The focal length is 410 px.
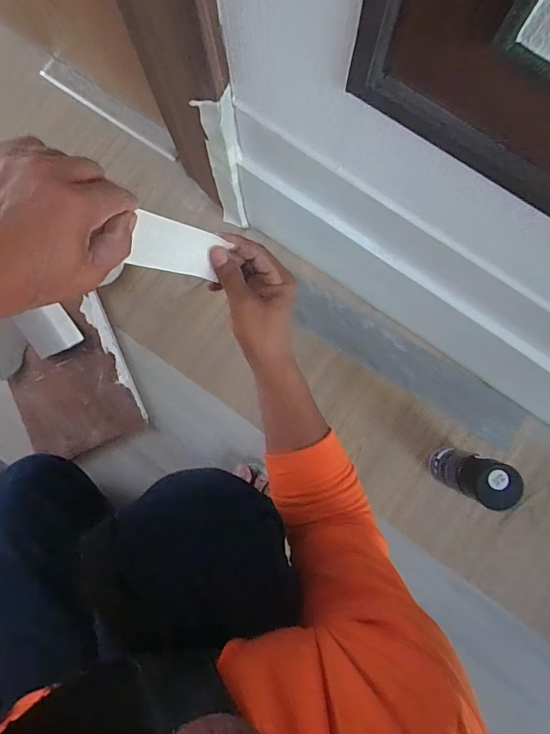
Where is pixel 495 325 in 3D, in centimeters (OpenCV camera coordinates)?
(37.4, -7.1, 69.8)

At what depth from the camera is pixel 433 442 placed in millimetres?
707

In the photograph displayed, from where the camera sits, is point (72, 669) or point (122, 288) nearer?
point (72, 669)

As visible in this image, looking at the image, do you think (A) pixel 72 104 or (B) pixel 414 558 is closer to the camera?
(B) pixel 414 558

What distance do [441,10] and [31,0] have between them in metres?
0.829

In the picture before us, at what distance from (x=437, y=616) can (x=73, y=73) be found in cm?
117.6

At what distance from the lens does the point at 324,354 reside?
71.7 centimetres

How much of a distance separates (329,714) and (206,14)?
20.44 inches

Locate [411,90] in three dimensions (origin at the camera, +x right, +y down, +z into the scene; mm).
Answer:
(108, -218, 324)

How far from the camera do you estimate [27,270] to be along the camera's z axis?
257mm

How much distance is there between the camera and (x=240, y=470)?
0.686 metres

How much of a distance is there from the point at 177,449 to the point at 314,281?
0.381 m

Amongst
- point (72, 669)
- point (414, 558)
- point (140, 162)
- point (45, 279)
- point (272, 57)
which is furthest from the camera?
point (140, 162)

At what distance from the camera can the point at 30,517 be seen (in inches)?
20.29

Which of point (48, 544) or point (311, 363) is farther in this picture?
point (311, 363)

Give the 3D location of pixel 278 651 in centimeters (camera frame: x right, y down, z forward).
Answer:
(0.2, 18.8, 27.1)

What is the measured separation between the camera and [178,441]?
71.1 centimetres

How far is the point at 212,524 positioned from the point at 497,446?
55.6cm

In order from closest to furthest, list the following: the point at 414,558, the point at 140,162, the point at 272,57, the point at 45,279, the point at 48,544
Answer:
1. the point at 45,279
2. the point at 272,57
3. the point at 48,544
4. the point at 414,558
5. the point at 140,162

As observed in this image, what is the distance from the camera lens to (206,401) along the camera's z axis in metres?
0.718

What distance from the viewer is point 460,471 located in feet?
1.940

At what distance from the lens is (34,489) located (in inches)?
21.45

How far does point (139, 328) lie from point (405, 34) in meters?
0.589
